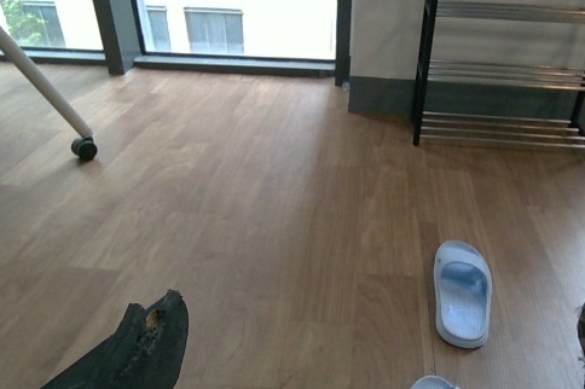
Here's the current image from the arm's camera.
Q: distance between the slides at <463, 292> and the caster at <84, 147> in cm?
100.1 cm.
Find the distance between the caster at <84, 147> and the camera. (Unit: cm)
122.9 cm.
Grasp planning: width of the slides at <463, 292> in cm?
9.2 cm.
